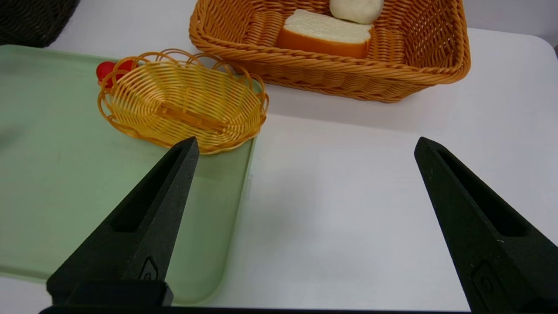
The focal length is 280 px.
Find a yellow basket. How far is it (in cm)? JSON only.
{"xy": [182, 104], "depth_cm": 33.7}
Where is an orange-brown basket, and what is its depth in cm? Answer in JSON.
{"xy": [348, 72], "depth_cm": 28.4}
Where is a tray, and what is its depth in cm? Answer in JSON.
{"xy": [52, 182], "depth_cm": 31.0}
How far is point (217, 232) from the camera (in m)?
0.292
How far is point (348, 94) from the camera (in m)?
0.360
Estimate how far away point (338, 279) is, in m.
0.275
